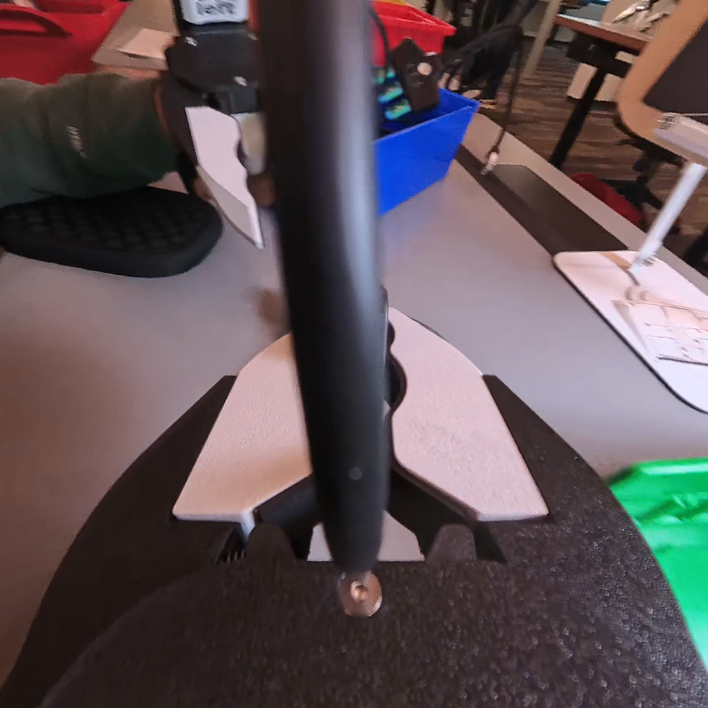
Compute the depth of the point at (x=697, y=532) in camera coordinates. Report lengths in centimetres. 20.5 centimetres.
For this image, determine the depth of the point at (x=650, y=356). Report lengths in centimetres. 33.3 centimetres.
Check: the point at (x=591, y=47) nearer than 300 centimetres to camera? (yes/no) Yes.
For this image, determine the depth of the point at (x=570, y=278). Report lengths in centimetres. 40.2 centimetres.
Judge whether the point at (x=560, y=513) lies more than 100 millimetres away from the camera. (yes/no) No.
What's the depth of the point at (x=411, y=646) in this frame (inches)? 1.8 inches.
